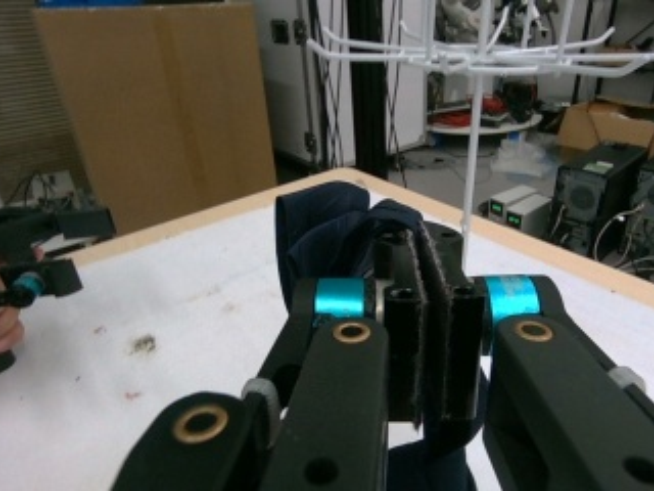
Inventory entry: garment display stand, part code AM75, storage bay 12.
Which is at a greater distance from the camera, the dark cloth at (330, 240) or the spot at pixel (211, 131)?
the spot at pixel (211, 131)

the depth at the spot at pixel (630, 136)? No need to be exact.
211 cm

please estimate depth for the spot at pixel (50, 275)
No need to be exact.
29 cm

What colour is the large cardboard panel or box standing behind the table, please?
It is brown.

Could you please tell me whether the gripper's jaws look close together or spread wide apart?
The gripper's jaws look close together.

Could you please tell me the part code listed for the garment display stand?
The part code listed is AM75.

What is the distance between the camera and the spot at pixel (444, 334)? No need to be exact.
8 cm

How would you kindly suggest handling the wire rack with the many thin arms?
Please hold it by its central pole and move it slowly so that its thin arms don't snag on anything.

